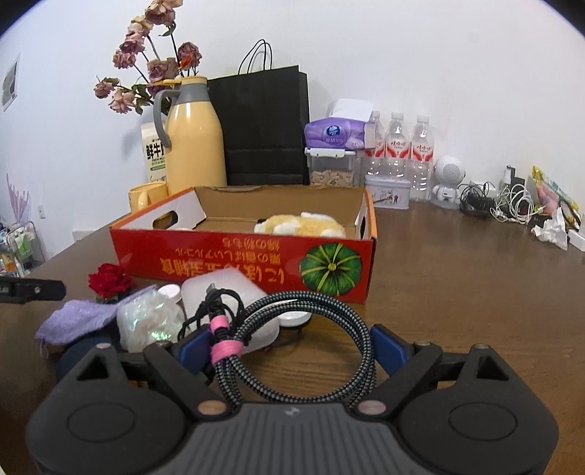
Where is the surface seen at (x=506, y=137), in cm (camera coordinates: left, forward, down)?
(-59.0, 51.9, -34.9)

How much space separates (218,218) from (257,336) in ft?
1.220

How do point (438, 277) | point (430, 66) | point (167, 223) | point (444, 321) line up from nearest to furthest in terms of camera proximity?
1. point (444, 321)
2. point (438, 277)
3. point (167, 223)
4. point (430, 66)

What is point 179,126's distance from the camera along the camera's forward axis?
0.476 m

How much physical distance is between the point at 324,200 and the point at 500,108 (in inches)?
23.72

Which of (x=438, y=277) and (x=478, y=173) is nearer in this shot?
(x=438, y=277)

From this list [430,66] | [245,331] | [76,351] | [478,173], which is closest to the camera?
[245,331]

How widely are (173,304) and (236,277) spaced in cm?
6.0

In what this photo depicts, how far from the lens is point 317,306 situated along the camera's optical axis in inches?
5.91

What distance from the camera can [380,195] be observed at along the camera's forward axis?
569 millimetres

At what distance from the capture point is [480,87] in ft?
1.573

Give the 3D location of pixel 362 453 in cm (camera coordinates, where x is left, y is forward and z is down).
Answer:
(-1.3, 4.1, 3.6)

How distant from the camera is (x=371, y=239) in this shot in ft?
0.780

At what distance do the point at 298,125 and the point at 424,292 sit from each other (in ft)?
1.511

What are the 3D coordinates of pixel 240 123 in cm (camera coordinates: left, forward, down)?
(13.0, 59.5, -34.3)

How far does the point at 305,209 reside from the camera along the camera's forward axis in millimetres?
471

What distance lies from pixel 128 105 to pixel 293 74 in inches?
16.71

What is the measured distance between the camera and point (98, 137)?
0.806 meters

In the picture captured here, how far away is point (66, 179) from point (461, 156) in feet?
5.297

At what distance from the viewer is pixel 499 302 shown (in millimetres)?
251

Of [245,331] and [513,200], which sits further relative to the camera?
[513,200]

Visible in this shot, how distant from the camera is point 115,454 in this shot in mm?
34
